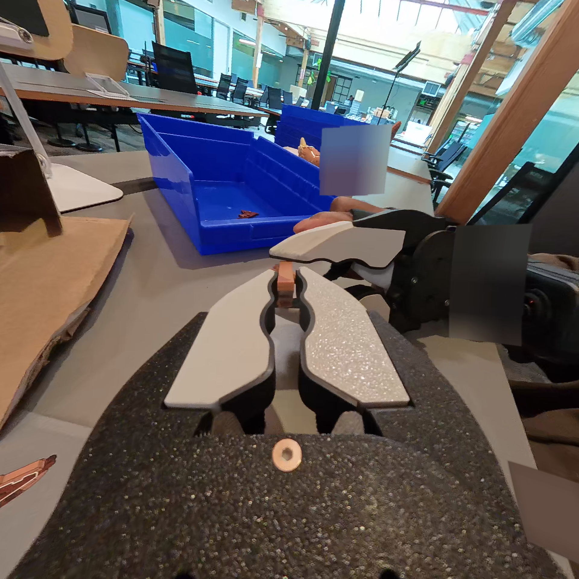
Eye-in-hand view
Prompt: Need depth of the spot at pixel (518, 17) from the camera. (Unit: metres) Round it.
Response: About 4.04 metres.

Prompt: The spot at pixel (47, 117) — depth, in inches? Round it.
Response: About 48 inches.

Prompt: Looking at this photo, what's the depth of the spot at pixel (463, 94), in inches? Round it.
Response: About 173 inches.

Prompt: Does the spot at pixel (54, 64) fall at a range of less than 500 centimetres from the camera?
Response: Yes.

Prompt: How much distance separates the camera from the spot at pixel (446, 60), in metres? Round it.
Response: About 4.92 metres.

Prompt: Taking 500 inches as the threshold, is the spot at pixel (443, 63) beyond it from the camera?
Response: No.

